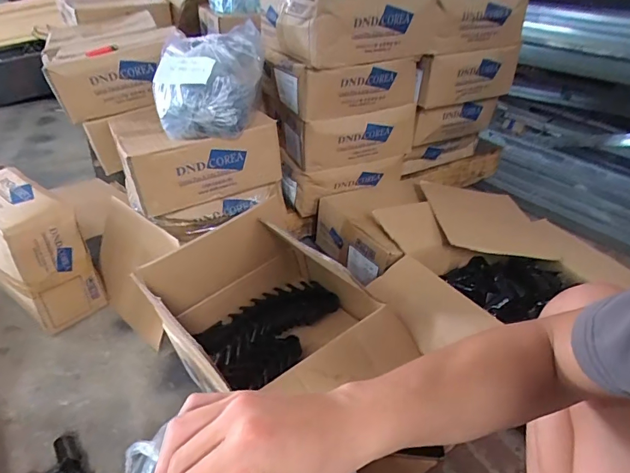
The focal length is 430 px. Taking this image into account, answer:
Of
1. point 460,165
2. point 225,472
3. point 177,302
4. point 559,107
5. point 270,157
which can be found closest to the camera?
point 225,472

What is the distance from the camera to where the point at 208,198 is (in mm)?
962

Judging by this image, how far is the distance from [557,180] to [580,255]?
36.8 centimetres

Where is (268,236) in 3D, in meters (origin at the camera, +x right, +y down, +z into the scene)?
(-0.096, -0.001, 0.906)

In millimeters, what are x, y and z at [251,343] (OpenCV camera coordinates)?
(-122, 207, 840)

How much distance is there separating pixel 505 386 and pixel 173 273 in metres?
0.646

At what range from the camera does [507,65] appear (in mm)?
1104

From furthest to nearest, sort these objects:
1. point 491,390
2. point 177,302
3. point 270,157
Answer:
point 270,157 → point 177,302 → point 491,390

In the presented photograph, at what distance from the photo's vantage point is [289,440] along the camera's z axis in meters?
0.264

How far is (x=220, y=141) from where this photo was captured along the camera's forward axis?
91.6 centimetres

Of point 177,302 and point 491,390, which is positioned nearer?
point 491,390

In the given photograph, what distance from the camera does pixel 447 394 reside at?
340 mm

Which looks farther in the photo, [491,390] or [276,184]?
[276,184]

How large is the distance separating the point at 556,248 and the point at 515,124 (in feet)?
2.408

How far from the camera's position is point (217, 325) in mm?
935

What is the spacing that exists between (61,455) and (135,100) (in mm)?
818

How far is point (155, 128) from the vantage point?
996 mm

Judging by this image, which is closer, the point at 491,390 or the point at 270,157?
the point at 491,390

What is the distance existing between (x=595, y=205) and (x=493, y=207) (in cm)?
48.9

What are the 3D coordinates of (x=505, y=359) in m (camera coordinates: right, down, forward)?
(0.161, 0.103, 0.366)

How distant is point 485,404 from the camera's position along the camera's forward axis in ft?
1.155

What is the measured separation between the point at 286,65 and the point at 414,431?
0.868m

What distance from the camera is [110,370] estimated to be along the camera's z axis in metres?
0.924
